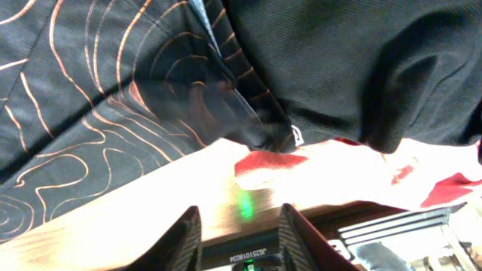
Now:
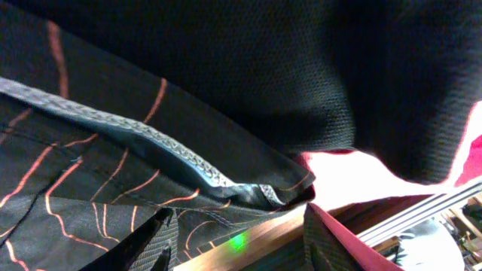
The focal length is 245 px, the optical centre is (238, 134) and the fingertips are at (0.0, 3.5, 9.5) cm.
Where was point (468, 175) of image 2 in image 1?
[431, 201]
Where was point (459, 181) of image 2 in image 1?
[424, 203]
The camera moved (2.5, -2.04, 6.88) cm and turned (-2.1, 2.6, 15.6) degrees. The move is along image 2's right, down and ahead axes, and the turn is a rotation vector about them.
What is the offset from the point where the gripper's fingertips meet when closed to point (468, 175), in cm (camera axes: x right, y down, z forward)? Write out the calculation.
In image 1: (431, 201)
Lens distortion: small
Corrected for the turn = (431, 201) rotated by (2.1, -2.6, -15.6) degrees = (422, 139)
Disparity in x = 422 − 468 = -46 px
Pixels from centre = 422 − 238 = 184 px
Depth = (focal length × move right − pixels from centre × move ahead) ÷ disparity = (245 × 2.5 − 184 × 6.88) ÷ (-46) = (612.5 − 1265.92) ÷ (-46) = -653.42 ÷ (-46) = 14.2 cm
Right of the camera = (x − centre x) × depth ÷ focal length = (468 − 238) × 14.2 ÷ 245 = 13.3 cm
Down from the camera = (y − centre y) × depth ÷ focal length = (175 − 134) × 14.2 ÷ 245 = 2.4 cm
Offset = (right, down, depth) − fingertips = (13.3, 2.4, 14.2) − (0.0, 3.5, 9.5) = (13.3, -1.1, 4.7) cm
Between the fingers? no
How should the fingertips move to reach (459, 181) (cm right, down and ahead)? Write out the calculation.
In image 1: (424, 203)
Lens distortion: small
Corrected for the turn = (424, 203) rotated by (2.1, -2.6, -15.6) degrees = (416, 143)
Disparity in x = 416 − 459 = -43 px
Pixels from centre = 416 − 238 = 178 px
Depth = (focal length × move right − pixels from centre × move ahead) ÷ disparity = (245 × 2.5 − 178 × 6.88) ÷ (-43) = (612.5 − 1224.64) ÷ (-43) = -612.14 ÷ (-43) = 14.2 cm
Right of the camera = (x − centre x) × depth ÷ focal length = (459 − 238) × 14.2 ÷ 245 = 12.8 cm
Down from the camera = (y − centre y) × depth ÷ focal length = (181 − 134) × 14.2 ÷ 245 = 2.7 cm
Offset = (right, down, depth) − fingertips = (12.8, 2.7, 14.2) − (0.0, 3.5, 9.5) = (12.8, -0.8, 4.7) cm
Between the fingers? no
